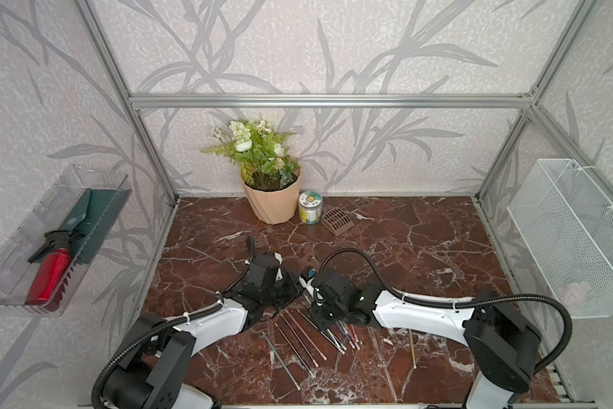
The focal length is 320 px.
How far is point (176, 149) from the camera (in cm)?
111.4
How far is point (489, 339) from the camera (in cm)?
45.4
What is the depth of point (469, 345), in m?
0.469
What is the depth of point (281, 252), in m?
1.073
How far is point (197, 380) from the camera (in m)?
0.822
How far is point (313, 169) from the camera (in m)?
1.186
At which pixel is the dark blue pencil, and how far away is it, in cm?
(292, 348), 86.6 cm
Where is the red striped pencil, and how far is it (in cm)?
(306, 335), 88.7 cm
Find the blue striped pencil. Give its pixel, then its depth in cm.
(305, 349), 86.5 cm
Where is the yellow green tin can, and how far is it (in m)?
(310, 203), 1.092 m
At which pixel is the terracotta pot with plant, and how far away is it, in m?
(270, 178), 1.059 m
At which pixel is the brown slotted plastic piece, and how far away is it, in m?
(337, 221), 1.124 m
